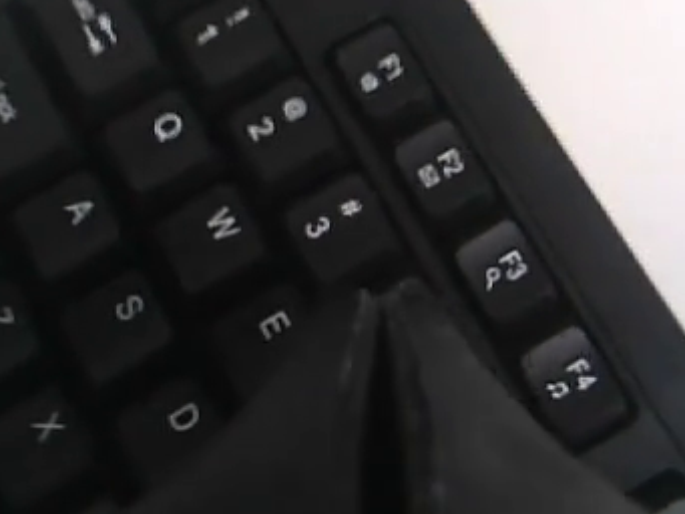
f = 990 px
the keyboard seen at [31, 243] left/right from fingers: Left by 5.5 cm.
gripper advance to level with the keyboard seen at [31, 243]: 4.4 cm.
